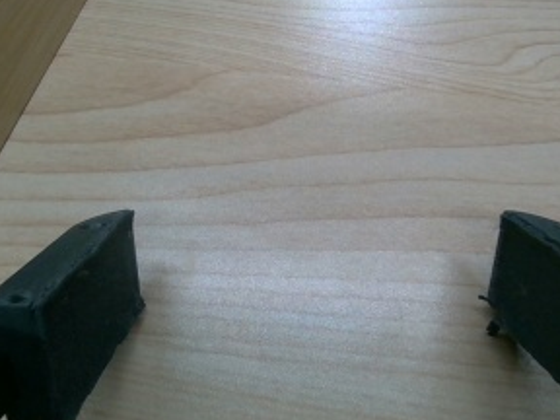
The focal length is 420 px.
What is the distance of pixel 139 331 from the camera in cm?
9.9

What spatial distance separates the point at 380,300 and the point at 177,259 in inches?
2.00

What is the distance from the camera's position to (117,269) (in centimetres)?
7.9

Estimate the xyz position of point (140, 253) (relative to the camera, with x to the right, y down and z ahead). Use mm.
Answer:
(-35, 11, 108)

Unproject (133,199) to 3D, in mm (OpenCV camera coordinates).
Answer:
(-40, -3, 115)

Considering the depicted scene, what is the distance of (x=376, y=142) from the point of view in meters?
0.123

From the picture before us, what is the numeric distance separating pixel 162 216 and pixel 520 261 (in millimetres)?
84

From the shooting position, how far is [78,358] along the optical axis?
66 millimetres

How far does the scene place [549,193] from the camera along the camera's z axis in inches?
4.53

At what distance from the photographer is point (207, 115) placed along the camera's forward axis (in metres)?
0.128

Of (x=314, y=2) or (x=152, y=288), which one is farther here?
(x=314, y=2)

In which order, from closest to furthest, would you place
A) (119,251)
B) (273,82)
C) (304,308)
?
(119,251) < (304,308) < (273,82)

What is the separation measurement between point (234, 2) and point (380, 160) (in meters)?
0.083

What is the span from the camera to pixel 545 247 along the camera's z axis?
7.1 centimetres

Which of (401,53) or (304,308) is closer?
(304,308)

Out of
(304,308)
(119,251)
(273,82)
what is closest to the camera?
(119,251)

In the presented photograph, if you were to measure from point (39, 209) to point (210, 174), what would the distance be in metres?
0.047

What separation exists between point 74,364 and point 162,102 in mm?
88

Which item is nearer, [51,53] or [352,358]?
[352,358]

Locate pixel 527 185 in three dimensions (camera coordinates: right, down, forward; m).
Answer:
(0.068, -0.007, 0.116)

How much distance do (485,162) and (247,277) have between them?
0.074 meters

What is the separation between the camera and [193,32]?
0.477 feet

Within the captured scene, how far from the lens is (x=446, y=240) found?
109mm
